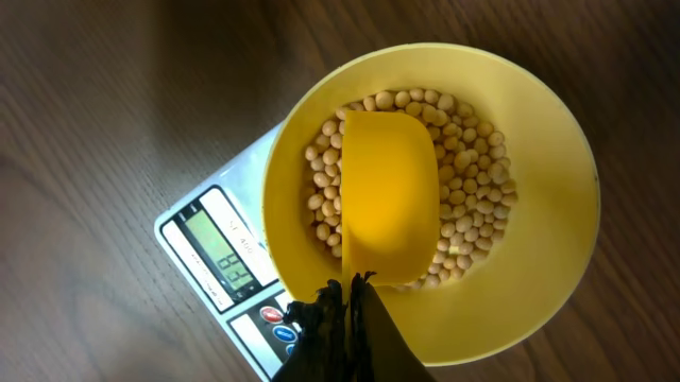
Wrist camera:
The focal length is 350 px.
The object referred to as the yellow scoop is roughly 6.5cm long.
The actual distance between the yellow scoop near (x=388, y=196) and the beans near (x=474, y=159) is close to 5.7cm.
